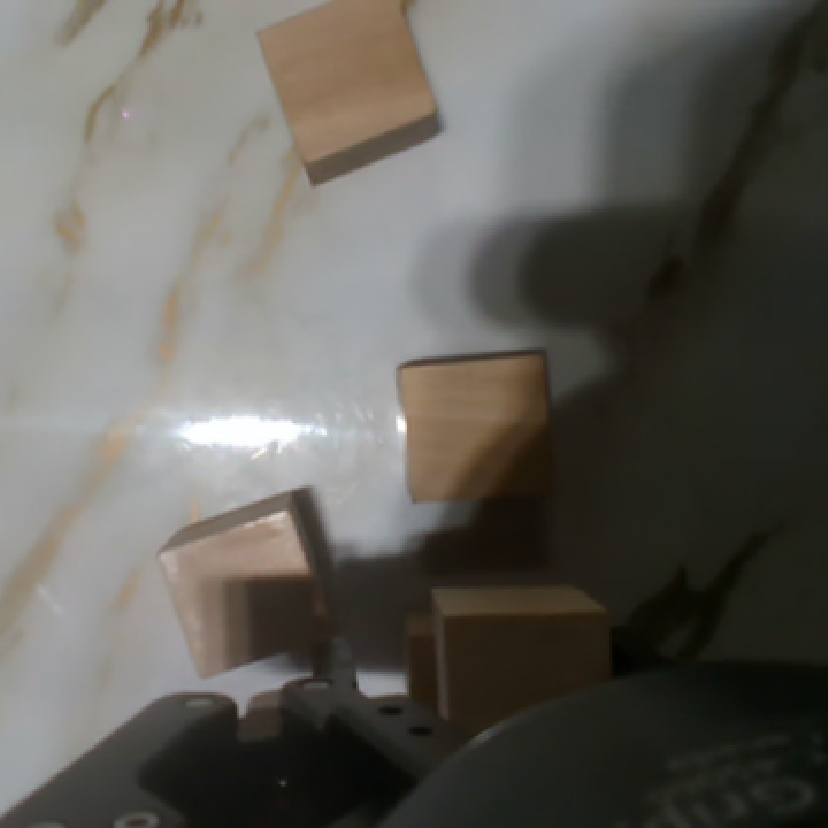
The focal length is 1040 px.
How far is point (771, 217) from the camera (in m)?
0.242
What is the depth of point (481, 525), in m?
0.249
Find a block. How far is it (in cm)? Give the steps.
Position in the image: (341, 56)
Edge pixels: (284, 108), (417, 58)
Size in the image = sqrt((417 - 284)^2 + (108 - 58)^2) = 142 px
True size ≈ 2.9 cm
Depth = focal length * true size / size in the image = 1040 * 2.9 / 142 = 21.2 cm
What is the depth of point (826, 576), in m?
0.245
